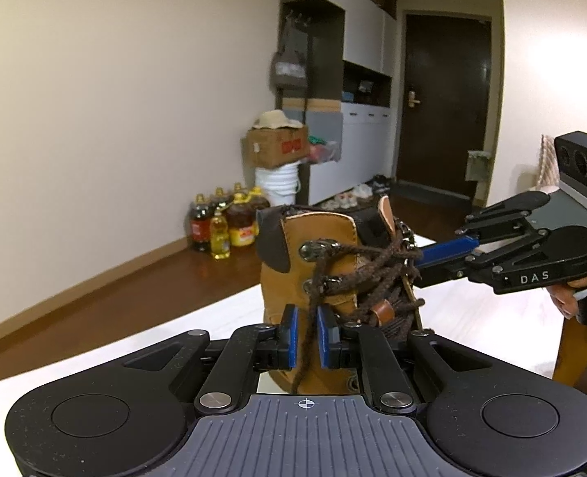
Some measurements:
- Report the depth value at the spot at 179,194. Use cm.
- Roughly 162 centimeters.
- How far away from the viewer does the spot at 167,21 sit in cm?
- Roughly 115 centimeters.
- If you measured straight from the spot at 179,194 to the spot at 202,186 with a ruler, what would you get in cm?
- Roughly 16 centimeters.
- What's the range from the camera to the spot at 471,18 in cm?
- Roughly 228 centimeters.
- What is the distance between the camera and the spot at 116,147 in cm?
- Roughly 122 centimeters.
- Tell me how far into the scene the spot at 168,206 sits, measured from the camera. Use cm.
- Roughly 158 centimeters.
- What depth would a depth sensor at the camera report for the spot at 87,210 in cm?
- Roughly 119 centimeters.
- what is distance of the spot at 202,186 to the camera
Use cm.
- Roughly 173 centimeters.
